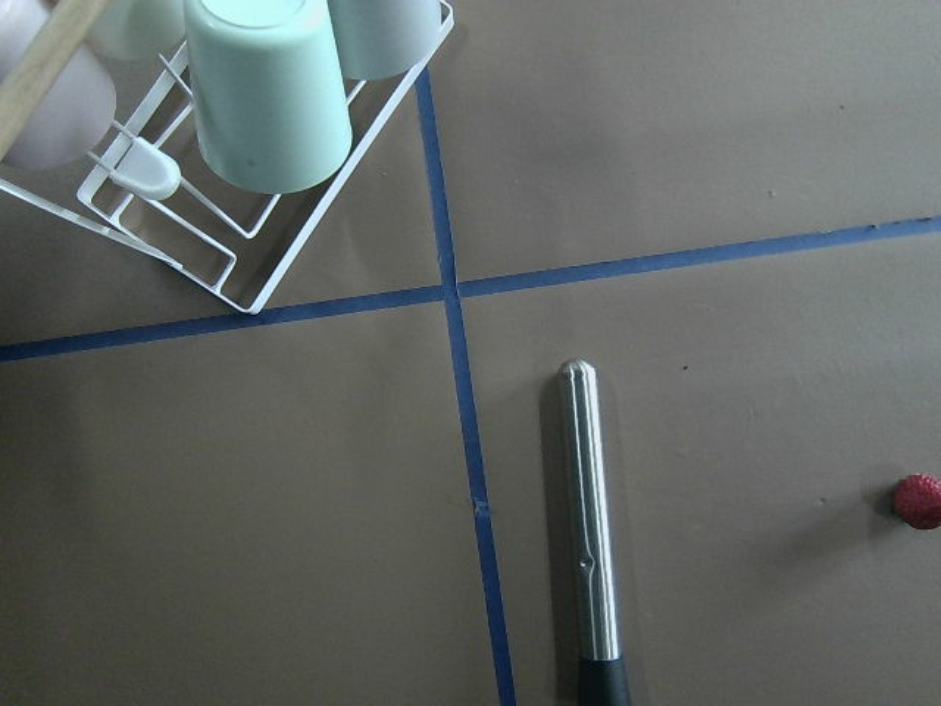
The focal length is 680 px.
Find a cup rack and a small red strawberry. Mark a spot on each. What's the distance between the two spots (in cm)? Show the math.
Cup rack: pixel (230, 239), depth ≈ 42.2 cm
Small red strawberry: pixel (916, 503), depth ≈ 39.1 cm
Gap across the image ≈ 43.4 cm
Depth gap = 42.2 - 39.1 = 3.1 cm
Total distance = √(gap across the image² + depth gap²) = √(43.4² + 3.1²) = 43.5 cm
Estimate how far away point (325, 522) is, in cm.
41.4
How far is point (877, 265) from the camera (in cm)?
41.9
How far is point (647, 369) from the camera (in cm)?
41.8
